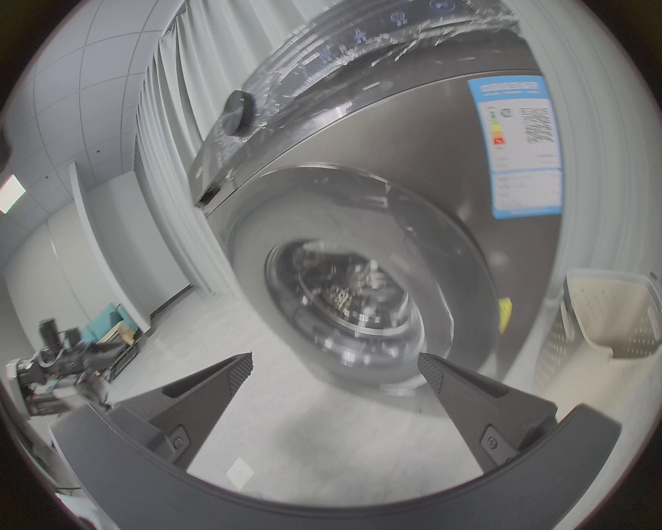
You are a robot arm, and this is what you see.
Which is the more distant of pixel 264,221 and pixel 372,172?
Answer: Pixel 264,221
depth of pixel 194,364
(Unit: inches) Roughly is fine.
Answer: 40 in
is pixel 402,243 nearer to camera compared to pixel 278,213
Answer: Yes
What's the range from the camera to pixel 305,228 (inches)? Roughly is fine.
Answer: 9 in
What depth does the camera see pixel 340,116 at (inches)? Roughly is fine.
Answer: 5 in
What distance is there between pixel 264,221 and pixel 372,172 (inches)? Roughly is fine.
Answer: 8 in
